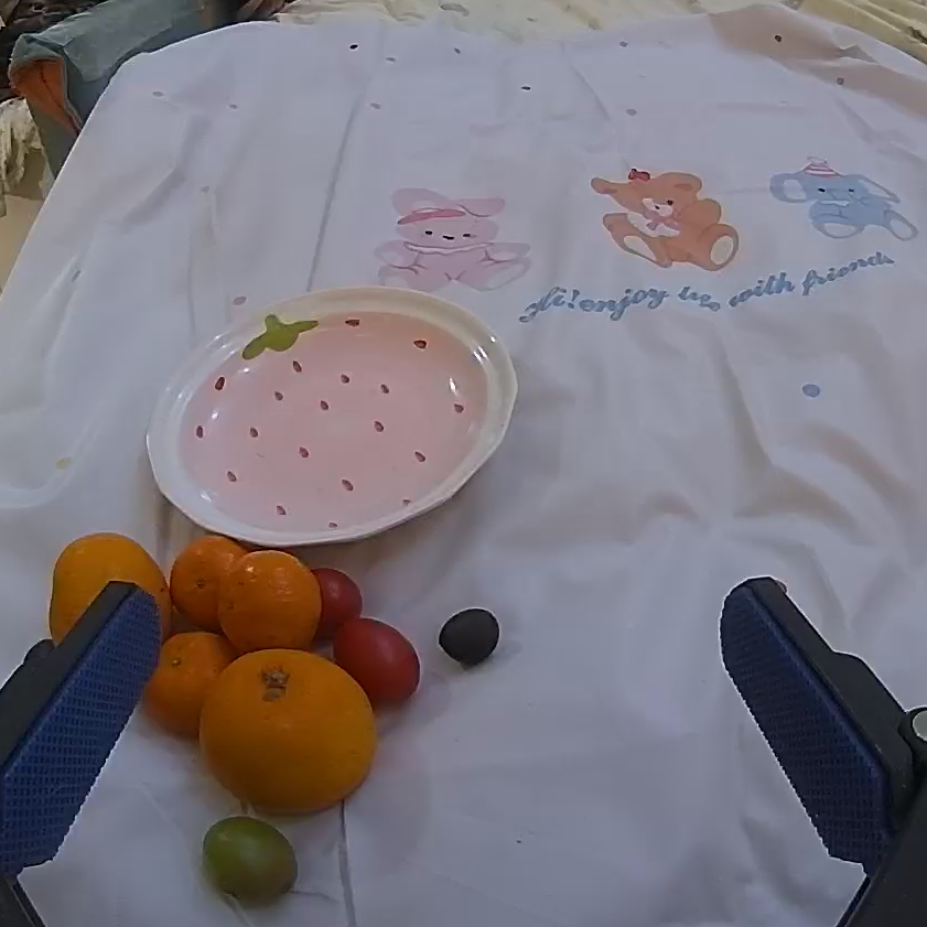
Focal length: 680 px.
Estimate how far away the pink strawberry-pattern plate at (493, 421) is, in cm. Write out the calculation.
True size ≈ 19.7 cm
Edges: (152, 470), (512, 364)
Size in the image = √((512 - 152)² + (470 - 364)²) = 375 px
Depth = focal length × true size / size in the image = 680 × 19.7 / 375 = 35.7 cm
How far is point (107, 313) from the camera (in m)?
0.44
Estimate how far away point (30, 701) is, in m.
0.07
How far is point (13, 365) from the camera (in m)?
0.41
